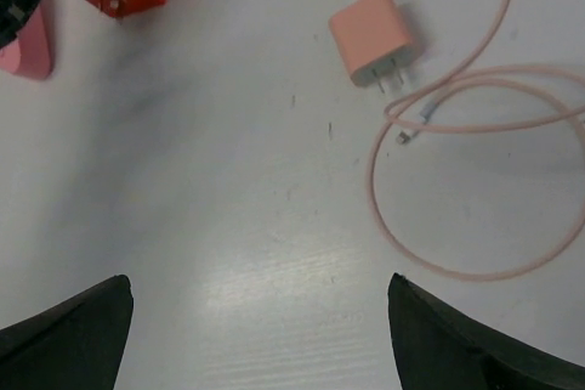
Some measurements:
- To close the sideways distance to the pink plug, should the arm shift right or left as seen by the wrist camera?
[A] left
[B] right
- B
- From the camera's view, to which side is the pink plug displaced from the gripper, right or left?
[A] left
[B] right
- B
